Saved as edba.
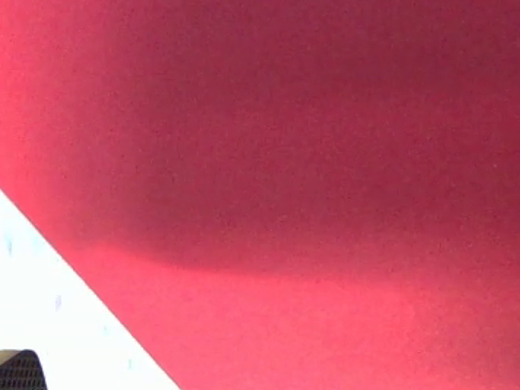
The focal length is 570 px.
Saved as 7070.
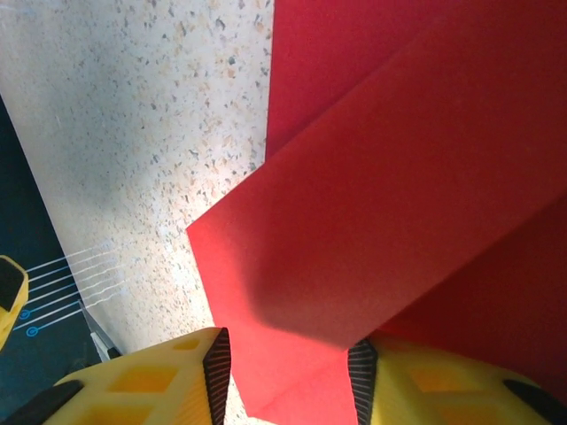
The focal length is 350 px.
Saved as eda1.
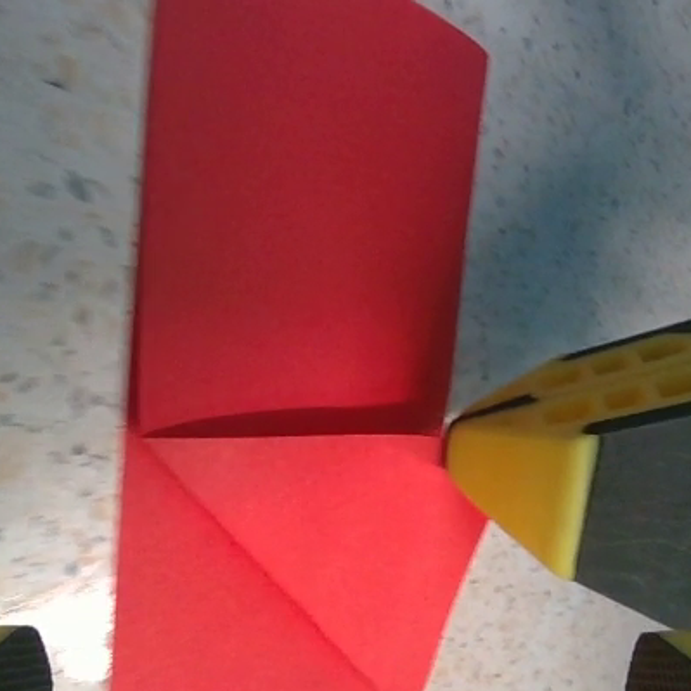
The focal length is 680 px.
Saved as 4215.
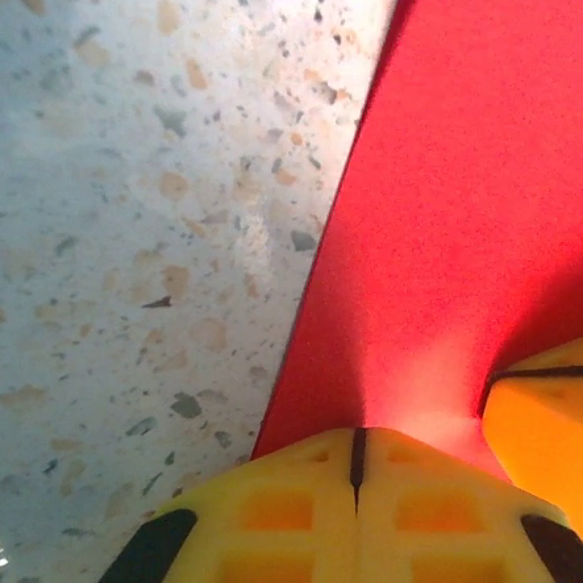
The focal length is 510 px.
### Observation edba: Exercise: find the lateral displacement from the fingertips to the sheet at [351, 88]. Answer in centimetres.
0.5 cm right

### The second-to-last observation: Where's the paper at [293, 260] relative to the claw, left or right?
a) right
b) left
b)

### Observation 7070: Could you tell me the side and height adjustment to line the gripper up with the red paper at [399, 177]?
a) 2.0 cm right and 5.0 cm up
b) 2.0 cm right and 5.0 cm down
a)

